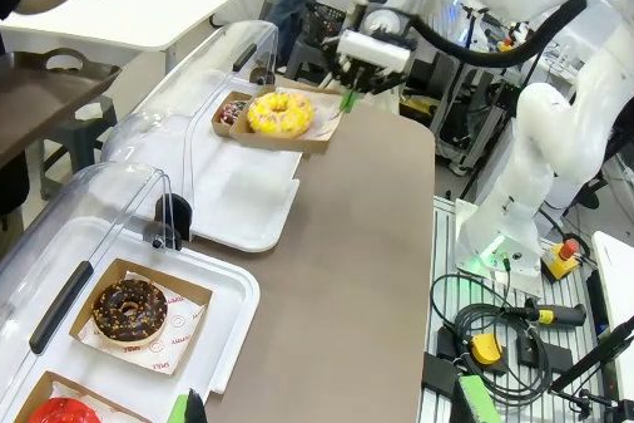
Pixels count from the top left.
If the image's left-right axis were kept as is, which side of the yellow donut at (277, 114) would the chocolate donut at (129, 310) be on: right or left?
Left
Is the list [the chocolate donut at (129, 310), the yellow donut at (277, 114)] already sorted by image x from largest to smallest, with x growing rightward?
No
